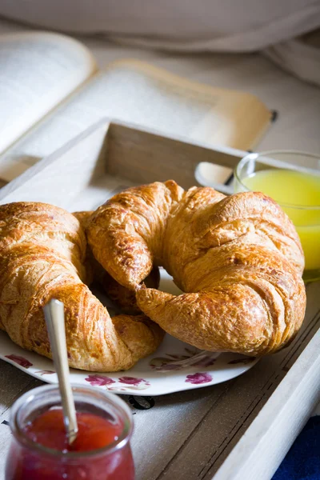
> What's your best estimate of how long the jam jar rim at (72, 455) is?
Estimated 0.060 m.
> Between the metal spoon at (61, 363) and the jam jar rim at (72, 455), what's the distance?
Best guess: 0.047 m.
